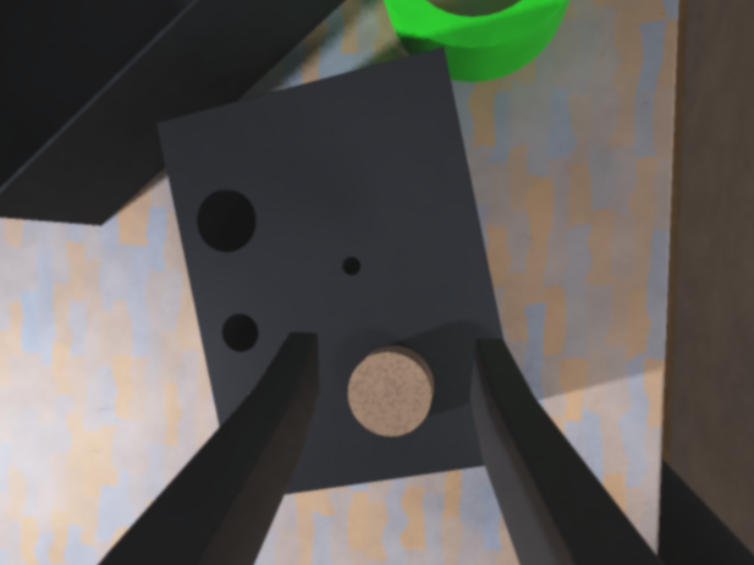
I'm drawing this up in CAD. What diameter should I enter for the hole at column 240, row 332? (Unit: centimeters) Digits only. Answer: 2
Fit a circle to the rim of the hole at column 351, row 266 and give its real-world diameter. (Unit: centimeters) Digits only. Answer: 1
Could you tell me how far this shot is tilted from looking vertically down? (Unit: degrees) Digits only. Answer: 11
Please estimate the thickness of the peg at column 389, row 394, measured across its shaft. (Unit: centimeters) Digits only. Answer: 4
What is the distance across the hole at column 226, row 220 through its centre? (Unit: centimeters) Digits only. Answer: 3
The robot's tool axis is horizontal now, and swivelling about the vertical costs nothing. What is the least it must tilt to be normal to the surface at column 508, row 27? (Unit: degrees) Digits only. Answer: 90
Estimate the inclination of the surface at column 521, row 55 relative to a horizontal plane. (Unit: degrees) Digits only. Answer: 90
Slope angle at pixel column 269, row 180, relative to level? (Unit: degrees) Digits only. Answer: 0
